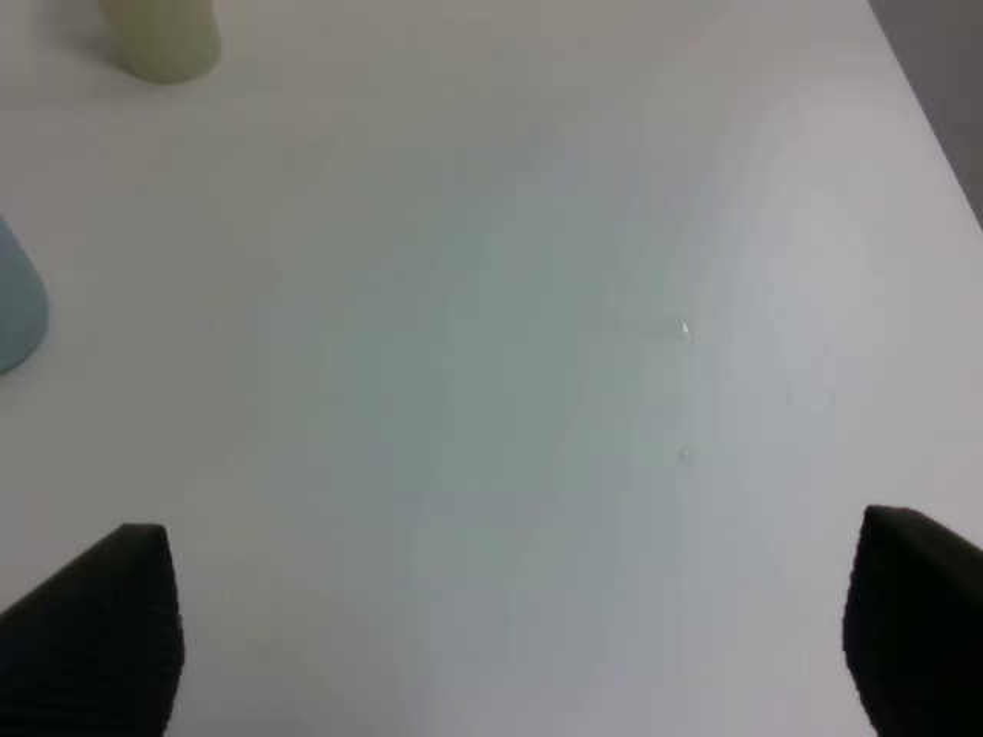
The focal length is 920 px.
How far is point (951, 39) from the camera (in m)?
0.710
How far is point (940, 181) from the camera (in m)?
0.483
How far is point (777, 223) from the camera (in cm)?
46.8
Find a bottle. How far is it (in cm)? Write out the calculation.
Location: (169, 37)
Edges: (120, 42), (218, 42)
Size in pixels = 218 - 120 = 98 px
Actual size ≈ 5.3 cm
Depth = focal length × actual size / size in pixels = 920 × 5.3 / 98 = 49.8 cm
